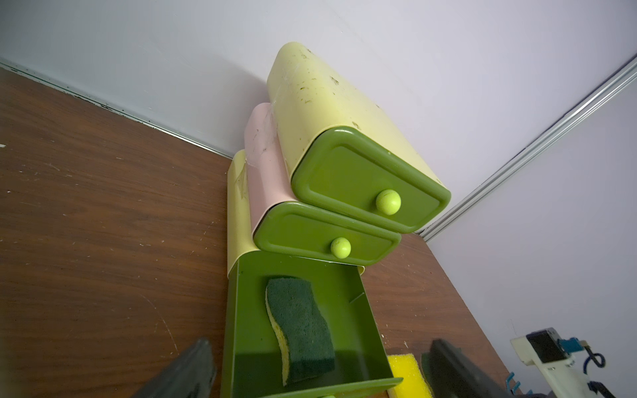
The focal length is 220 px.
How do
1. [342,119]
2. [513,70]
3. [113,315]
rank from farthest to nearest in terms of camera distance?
1. [513,70]
2. [113,315]
3. [342,119]

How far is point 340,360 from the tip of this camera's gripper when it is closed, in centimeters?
23.0

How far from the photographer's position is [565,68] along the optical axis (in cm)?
51.6

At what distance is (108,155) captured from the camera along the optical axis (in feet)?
0.99

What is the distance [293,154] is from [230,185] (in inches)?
8.10

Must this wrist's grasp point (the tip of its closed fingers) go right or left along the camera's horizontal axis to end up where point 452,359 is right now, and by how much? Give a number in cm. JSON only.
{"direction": "right", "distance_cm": 4.6}

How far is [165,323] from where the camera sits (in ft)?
0.71

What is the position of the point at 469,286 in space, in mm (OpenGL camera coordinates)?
(483, -223, -708)

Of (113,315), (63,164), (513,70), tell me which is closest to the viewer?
(113,315)

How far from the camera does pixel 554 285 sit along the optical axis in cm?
56.5

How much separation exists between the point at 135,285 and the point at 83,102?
0.30 metres

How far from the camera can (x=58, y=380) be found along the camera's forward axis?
0.16 metres

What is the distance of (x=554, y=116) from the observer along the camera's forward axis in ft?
2.00

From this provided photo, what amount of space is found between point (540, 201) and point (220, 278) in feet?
2.71

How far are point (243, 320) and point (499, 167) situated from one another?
829mm

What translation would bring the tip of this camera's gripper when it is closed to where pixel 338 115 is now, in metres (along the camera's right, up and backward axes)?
(0.016, 0.121, -0.080)

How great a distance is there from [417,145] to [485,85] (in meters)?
0.18

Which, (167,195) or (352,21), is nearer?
(167,195)

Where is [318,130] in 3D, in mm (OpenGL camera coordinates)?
(0, 57, -169)

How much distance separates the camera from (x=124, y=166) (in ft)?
1.00

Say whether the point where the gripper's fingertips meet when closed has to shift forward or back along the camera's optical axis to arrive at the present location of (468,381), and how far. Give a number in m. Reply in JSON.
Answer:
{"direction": "back", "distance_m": 0.028}

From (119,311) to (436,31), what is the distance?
59.0 centimetres

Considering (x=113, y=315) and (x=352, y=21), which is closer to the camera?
(x=113, y=315)

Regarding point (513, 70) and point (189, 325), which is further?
point (513, 70)

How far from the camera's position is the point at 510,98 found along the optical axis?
1.762ft

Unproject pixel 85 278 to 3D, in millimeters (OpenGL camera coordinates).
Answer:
(-216, -58, -206)

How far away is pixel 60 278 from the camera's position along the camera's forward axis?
196 mm
